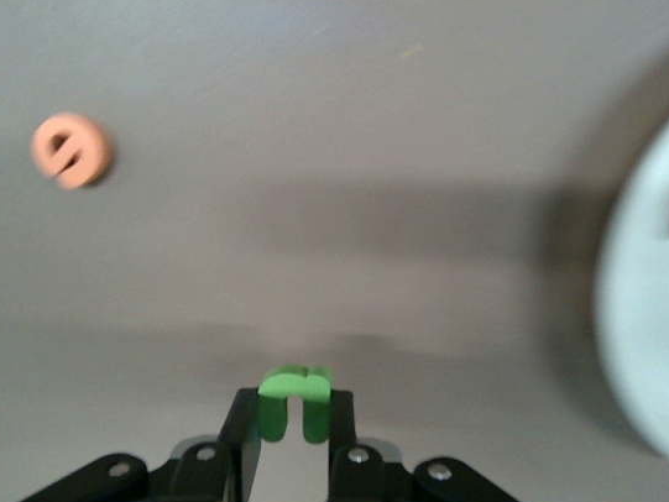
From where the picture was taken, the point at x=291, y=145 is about 18.5 centimetres away.
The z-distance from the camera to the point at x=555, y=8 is 17.1 centimetres.
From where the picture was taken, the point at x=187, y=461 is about 11.5 centimetres away.
